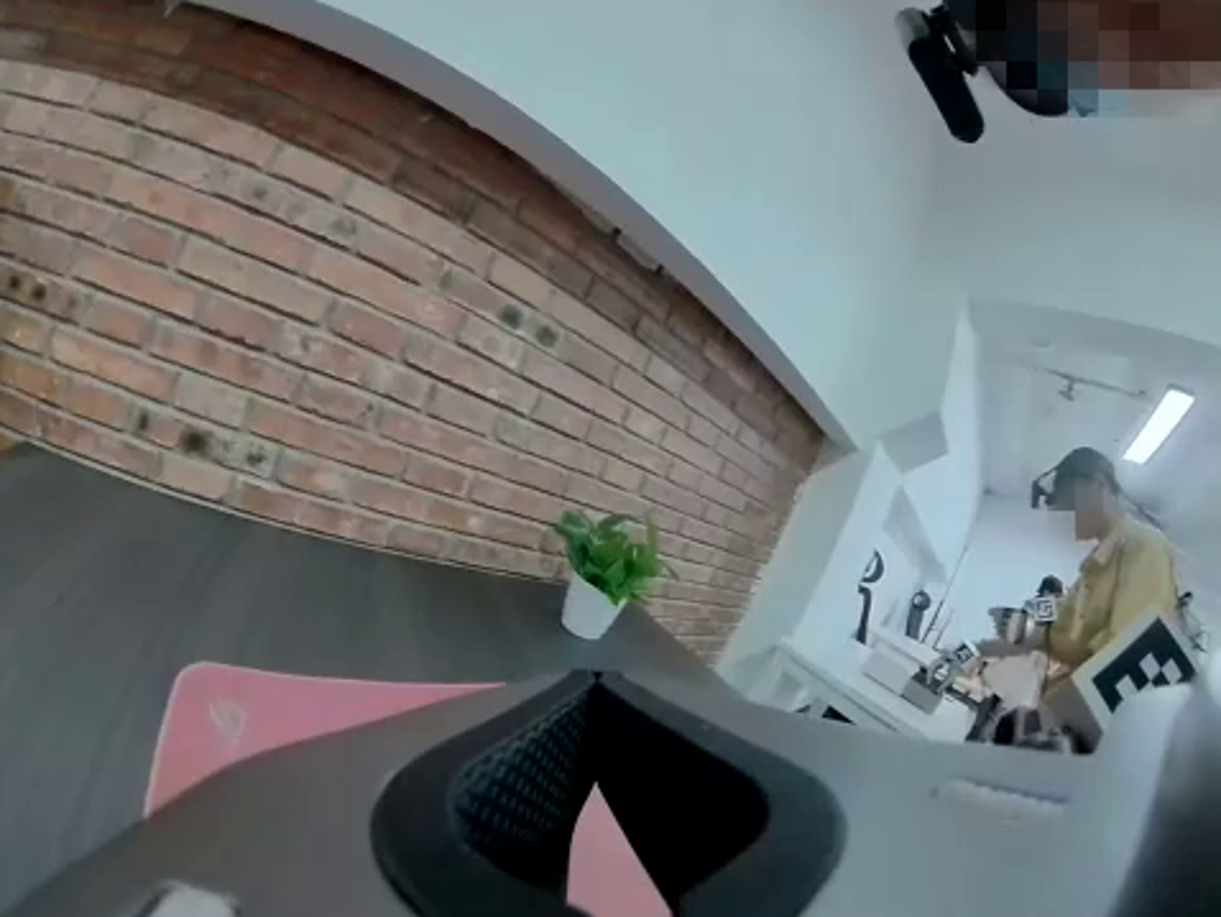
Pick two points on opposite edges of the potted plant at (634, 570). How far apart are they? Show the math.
Physical size ≈ 15.4 cm
Edges: (574, 576), (668, 568)
Apparent size = √((668 - 574)² + (576 - 568)²) = 94 px
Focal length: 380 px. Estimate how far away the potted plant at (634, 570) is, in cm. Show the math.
Distance = focal length · physical size / apparent size = 380 · 15.4 / 94 = 62.3 cm
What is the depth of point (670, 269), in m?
0.656
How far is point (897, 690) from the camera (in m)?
0.903
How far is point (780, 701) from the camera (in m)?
1.070
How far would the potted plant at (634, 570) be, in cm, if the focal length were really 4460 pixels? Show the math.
Distance = focal length · physical size / apparent size = 4460 · 15.4 / 94 = 730.7 cm
